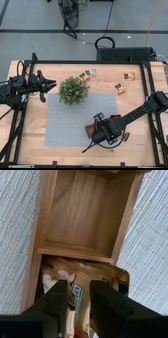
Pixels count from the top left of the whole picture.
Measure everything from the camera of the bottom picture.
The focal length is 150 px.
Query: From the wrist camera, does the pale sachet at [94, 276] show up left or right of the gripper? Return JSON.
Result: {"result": "right"}
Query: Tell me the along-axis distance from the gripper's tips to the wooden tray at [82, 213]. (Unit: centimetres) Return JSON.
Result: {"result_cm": 6.9}
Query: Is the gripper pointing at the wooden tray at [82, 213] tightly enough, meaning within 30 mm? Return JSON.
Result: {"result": false}
